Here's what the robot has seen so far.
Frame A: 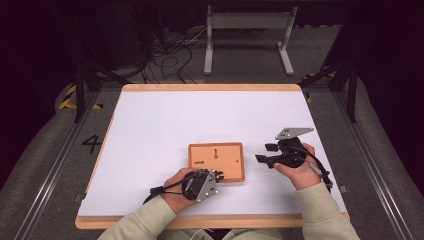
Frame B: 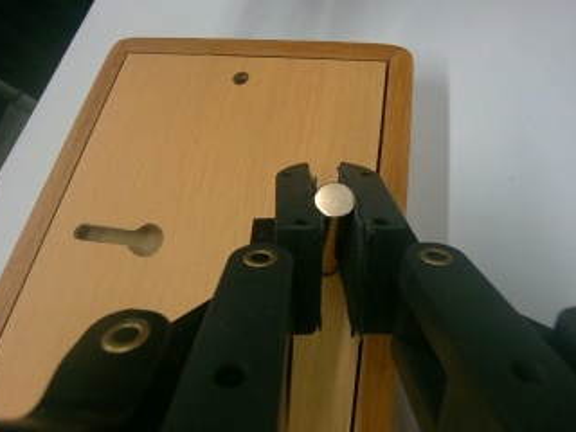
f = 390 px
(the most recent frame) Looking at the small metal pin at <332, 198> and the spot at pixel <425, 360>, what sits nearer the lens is the spot at pixel <425, 360>.
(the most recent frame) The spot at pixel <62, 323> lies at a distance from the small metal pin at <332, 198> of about 82 millimeters.
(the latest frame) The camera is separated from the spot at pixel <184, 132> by 135 millimeters.
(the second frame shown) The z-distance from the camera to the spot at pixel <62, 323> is 109 millimeters.
